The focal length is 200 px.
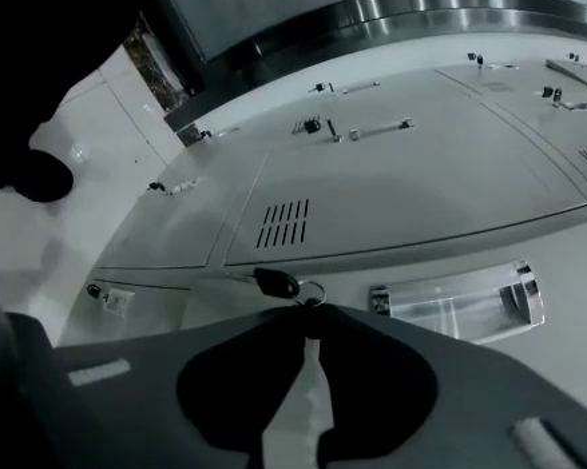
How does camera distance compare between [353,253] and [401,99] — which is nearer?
[353,253]

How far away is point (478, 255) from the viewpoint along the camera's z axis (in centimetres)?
12.9

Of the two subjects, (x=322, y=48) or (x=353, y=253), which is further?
(x=322, y=48)

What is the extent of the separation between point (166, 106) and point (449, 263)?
0.940m

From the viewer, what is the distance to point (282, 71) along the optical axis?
1.633 feet

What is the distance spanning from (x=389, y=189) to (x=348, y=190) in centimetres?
5.1

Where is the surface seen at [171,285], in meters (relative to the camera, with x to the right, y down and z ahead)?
(-0.170, 0.073, 0.263)

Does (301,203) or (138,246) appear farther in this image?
(138,246)

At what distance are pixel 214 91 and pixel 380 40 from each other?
54.5cm

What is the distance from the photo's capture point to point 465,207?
15.7cm

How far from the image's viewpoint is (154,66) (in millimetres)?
518

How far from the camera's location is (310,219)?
0.771 feet

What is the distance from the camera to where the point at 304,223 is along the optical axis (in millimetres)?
239

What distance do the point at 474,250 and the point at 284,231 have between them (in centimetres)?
19.6

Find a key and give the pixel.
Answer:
(277, 278)

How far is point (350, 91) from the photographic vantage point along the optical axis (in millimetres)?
455

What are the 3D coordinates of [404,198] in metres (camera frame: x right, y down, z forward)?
(0.120, -0.038, 0.196)

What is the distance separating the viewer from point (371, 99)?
38.0 cm
